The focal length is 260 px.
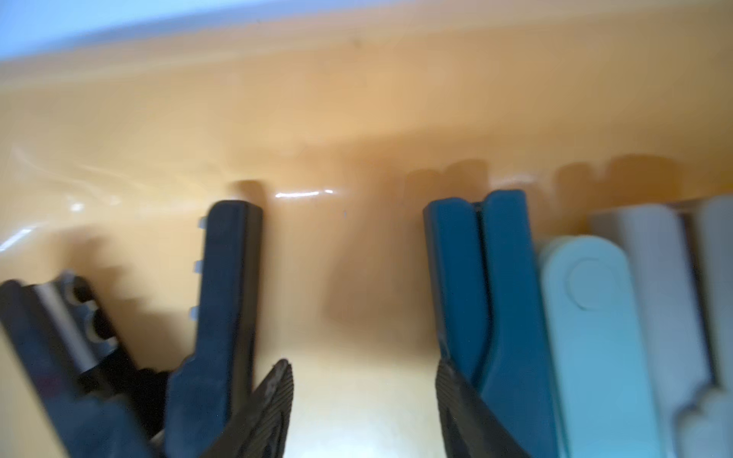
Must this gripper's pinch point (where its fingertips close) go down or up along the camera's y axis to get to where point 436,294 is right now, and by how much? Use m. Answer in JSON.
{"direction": "up", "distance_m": 0.027}

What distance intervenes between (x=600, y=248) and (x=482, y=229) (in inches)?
1.54

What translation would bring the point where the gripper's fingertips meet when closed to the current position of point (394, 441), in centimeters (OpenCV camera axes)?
(1.2, 3.7, 1.6)

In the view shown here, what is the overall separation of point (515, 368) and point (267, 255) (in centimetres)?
10.8

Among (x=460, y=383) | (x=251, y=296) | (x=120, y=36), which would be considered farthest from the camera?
(x=120, y=36)

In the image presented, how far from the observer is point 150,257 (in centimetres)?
12.5

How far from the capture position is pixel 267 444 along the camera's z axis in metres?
0.077

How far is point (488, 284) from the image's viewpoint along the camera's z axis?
0.092 m

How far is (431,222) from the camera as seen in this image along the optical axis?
97 mm

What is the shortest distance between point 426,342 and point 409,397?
23 millimetres

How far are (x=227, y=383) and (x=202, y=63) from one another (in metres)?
0.142

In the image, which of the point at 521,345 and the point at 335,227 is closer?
the point at 521,345

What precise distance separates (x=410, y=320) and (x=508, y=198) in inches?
2.44

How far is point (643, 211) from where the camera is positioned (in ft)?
0.296

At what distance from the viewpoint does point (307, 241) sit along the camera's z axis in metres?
0.120

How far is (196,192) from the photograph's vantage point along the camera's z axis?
0.125 meters

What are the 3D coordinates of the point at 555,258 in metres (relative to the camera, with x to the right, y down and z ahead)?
(0.067, 0.011, 0.090)

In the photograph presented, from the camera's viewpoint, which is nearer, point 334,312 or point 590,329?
point 590,329

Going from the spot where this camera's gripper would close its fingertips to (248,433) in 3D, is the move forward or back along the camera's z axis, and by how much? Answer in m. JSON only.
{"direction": "back", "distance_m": 0.032}

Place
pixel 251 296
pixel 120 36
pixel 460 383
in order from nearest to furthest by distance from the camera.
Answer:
pixel 460 383 → pixel 251 296 → pixel 120 36

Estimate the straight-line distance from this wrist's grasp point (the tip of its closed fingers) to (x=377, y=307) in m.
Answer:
0.027

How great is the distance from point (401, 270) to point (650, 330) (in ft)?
0.285

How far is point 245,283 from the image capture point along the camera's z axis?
0.345 ft

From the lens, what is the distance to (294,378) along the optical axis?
0.117 m

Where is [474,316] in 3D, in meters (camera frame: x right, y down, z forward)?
(0.039, 0.030, 0.091)

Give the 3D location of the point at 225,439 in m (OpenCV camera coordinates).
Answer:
(-0.033, 0.048, 0.061)

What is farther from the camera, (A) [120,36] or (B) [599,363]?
(A) [120,36]
